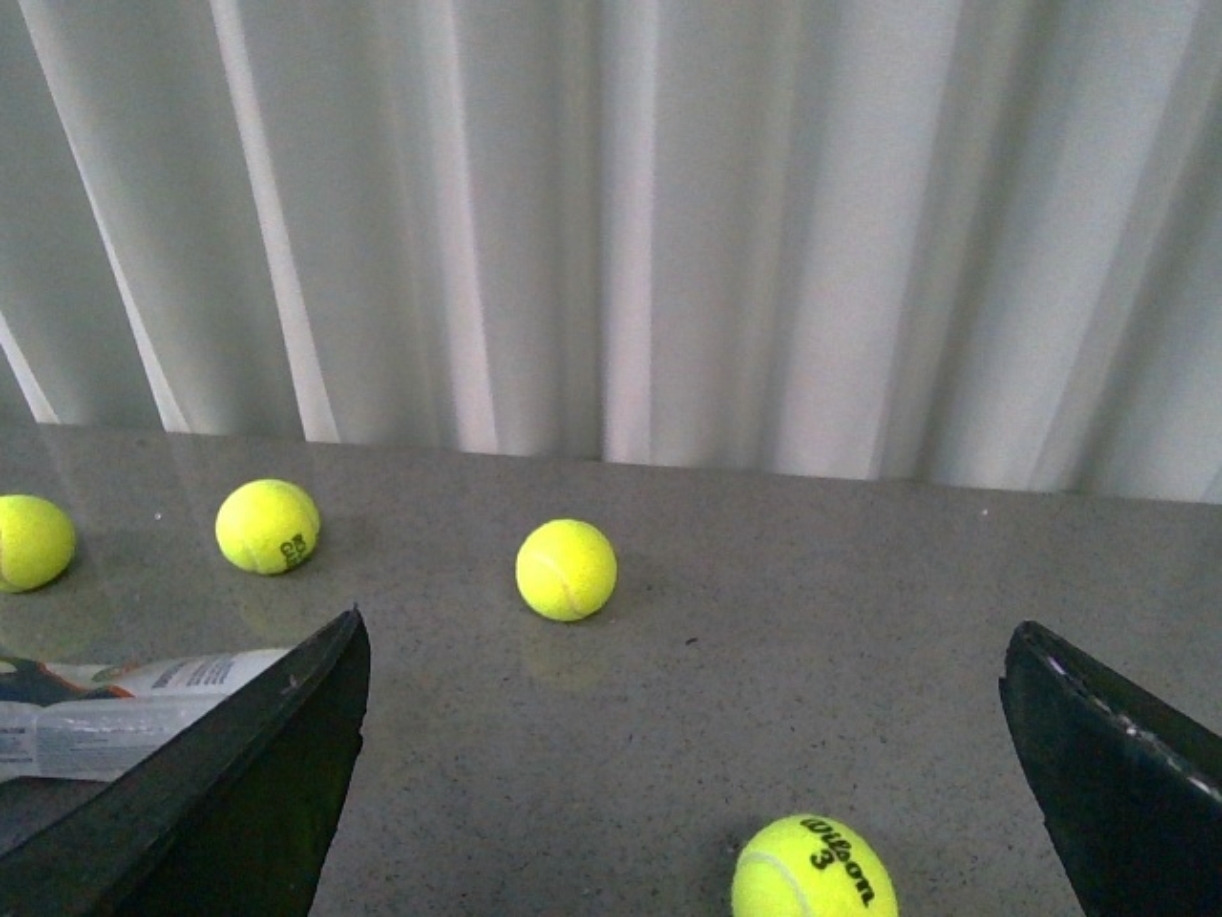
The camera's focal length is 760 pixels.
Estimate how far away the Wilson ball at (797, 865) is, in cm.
31.2
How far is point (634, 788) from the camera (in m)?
0.407
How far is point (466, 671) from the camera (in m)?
0.480
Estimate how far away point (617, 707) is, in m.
0.456
